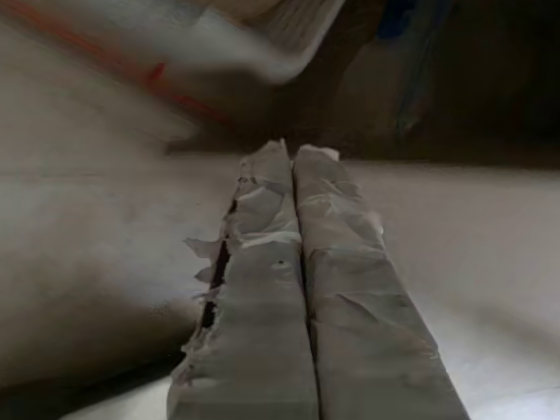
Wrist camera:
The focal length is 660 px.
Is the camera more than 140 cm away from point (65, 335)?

No.

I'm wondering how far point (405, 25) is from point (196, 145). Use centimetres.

21

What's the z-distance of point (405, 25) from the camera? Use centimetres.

53

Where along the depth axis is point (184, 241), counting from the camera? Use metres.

0.76

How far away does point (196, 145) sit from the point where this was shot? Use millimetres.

614

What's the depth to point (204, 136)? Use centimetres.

63

